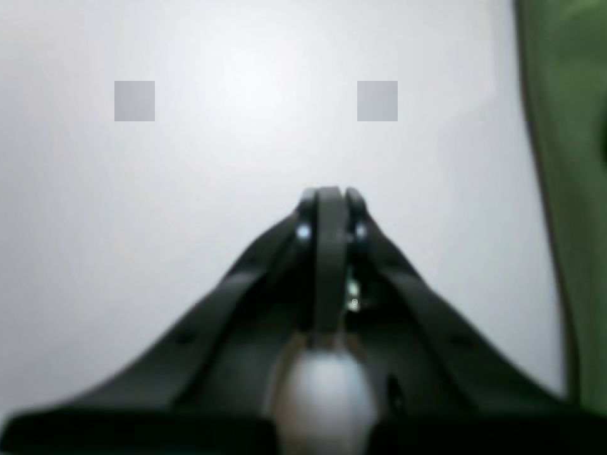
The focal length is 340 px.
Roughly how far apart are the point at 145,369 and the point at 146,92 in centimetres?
9.9

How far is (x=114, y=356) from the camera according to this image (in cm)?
11.6

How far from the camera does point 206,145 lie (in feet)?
0.393

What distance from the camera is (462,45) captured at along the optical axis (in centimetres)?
12.0

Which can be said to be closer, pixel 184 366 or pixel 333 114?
pixel 184 366

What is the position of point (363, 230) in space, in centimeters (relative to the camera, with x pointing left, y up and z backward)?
(-1.7, -0.1, -9.5)

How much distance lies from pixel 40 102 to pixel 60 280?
61 mm

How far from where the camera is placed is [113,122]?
0.121m

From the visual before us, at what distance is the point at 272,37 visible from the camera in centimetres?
12.1

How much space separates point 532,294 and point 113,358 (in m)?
0.144

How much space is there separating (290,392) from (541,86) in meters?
0.139

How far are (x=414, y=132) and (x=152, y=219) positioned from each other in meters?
0.095

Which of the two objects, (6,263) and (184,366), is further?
(6,263)

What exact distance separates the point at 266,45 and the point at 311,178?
0.163ft

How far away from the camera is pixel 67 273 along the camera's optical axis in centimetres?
11.8

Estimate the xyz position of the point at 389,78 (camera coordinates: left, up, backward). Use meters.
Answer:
(-0.030, 0.052, -0.120)

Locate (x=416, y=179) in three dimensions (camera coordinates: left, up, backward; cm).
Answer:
(-3.9, 1.7, -11.8)

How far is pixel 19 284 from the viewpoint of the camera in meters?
0.119

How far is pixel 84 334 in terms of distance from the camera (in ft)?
0.384

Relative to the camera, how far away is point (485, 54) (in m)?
0.120
